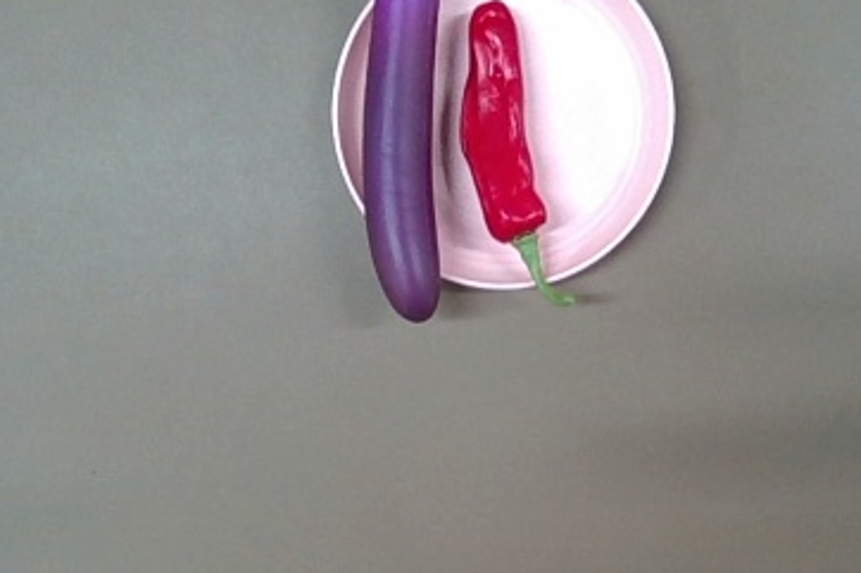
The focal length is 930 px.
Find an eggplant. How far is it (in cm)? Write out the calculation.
Location: (400, 127)
Edges: (368, 82), (434, 83)
Size in pixels = √((434 - 368)² + (83 - 82)²) = 66 px
True size ≈ 3.6 cm
Distance from the camera = focal length × true size / size in pixels = 930 × 3.6 / 66 = 50.7 cm
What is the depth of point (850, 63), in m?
0.547
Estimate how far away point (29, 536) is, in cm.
61.4
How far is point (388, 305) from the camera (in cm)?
58.0
